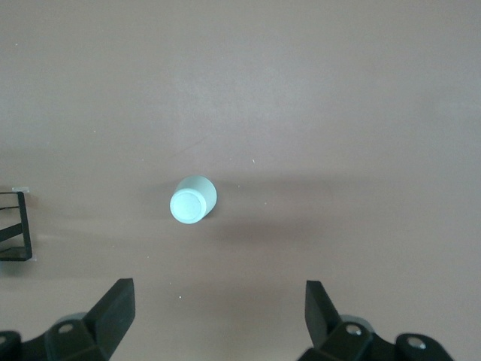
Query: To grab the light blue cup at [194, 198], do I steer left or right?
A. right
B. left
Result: B.
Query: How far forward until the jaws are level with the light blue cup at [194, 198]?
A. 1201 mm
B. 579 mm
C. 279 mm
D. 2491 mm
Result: C.
